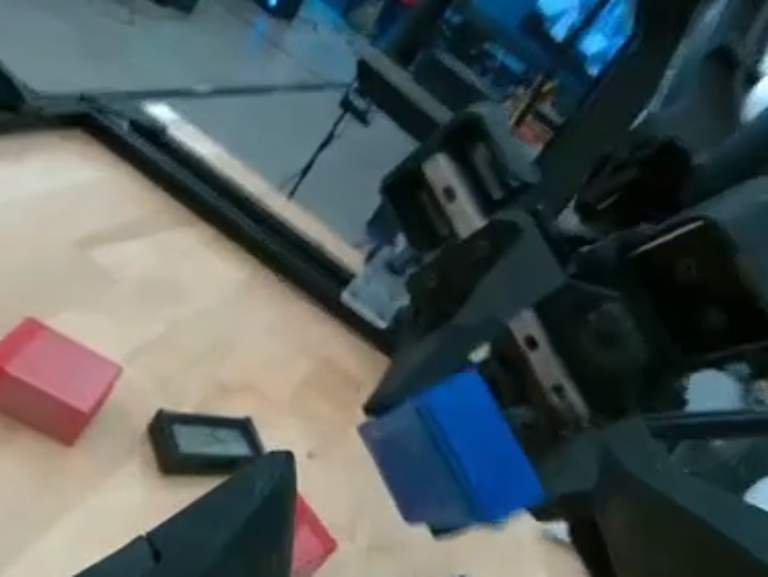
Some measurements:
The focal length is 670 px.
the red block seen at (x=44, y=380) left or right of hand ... Left
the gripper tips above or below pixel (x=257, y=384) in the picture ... Below
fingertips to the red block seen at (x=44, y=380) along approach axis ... 20.2 centimeters
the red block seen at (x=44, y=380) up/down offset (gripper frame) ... 6.6 centimeters down
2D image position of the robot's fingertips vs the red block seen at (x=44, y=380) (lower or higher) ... Lower
